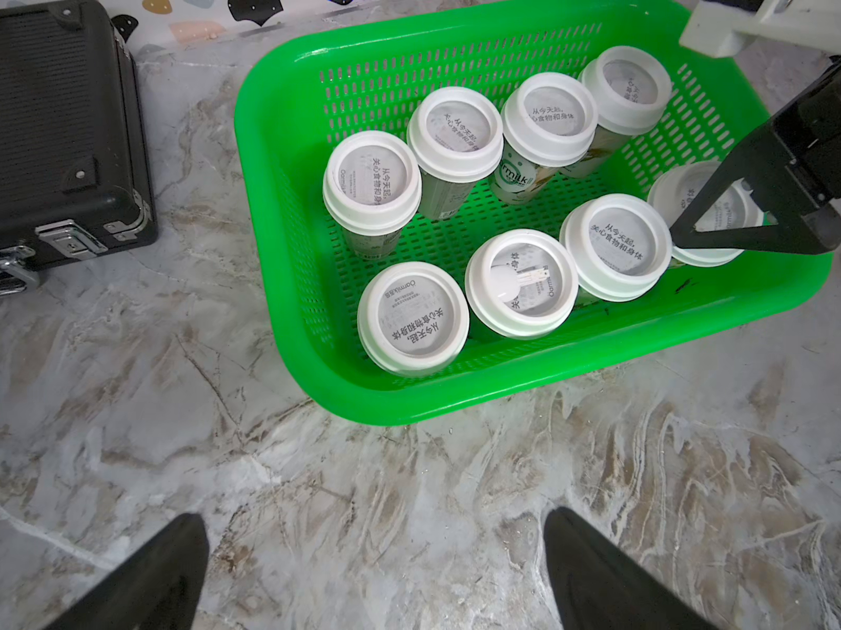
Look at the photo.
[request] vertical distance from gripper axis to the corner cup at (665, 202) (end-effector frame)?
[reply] up by 4.8 cm
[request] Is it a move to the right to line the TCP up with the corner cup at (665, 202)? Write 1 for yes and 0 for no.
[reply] 1
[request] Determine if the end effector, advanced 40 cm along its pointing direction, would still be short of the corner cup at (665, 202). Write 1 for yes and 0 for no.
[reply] 0
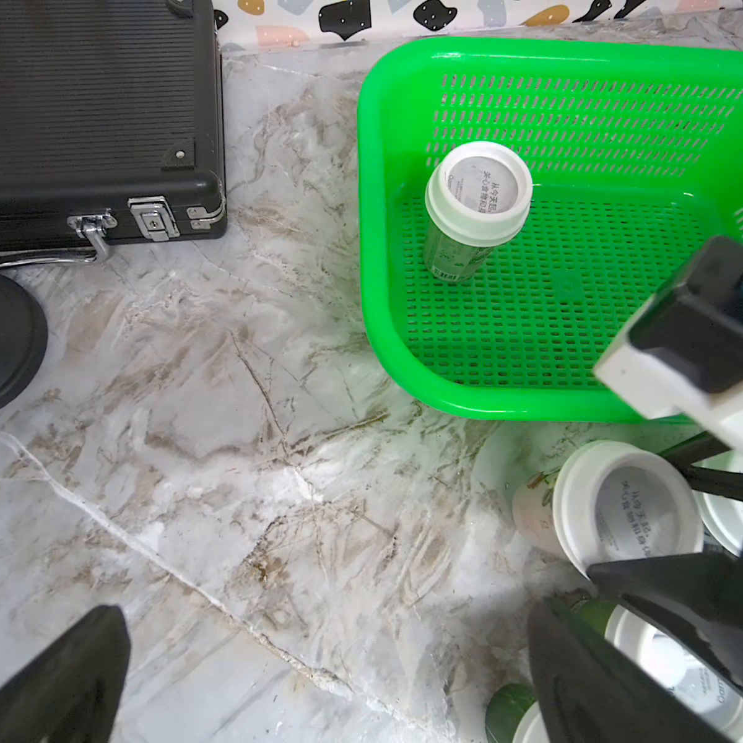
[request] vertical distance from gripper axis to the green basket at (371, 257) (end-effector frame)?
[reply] up by 3.9 cm
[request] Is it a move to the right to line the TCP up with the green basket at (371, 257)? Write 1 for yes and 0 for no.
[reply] 1
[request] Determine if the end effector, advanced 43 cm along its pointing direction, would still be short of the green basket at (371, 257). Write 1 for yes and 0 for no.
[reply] 0
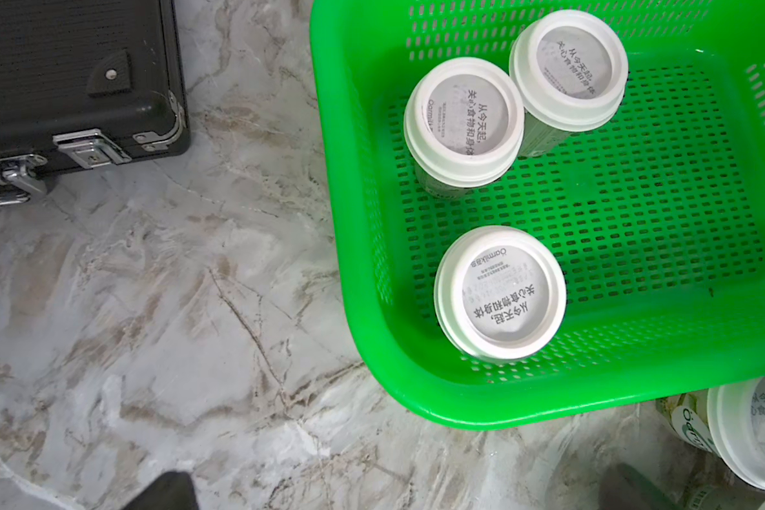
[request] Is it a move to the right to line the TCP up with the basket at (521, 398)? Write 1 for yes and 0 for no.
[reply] 1
